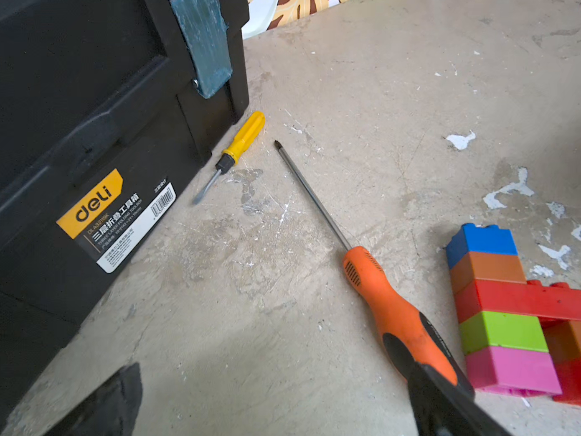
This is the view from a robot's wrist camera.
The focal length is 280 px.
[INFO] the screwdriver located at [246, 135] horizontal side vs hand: left
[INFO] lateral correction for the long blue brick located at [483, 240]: right
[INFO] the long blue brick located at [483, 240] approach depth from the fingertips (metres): 0.106
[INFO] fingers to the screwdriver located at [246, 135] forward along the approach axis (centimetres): 24.2
